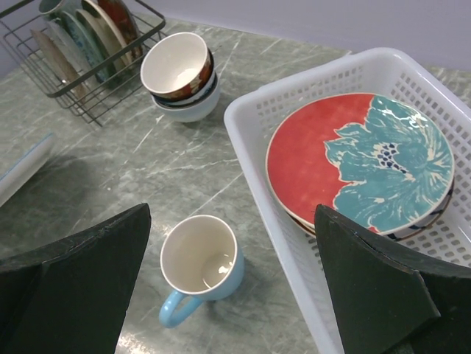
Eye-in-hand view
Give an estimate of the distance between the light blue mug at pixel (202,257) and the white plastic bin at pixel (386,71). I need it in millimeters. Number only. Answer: 360
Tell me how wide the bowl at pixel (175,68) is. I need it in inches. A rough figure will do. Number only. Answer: 4
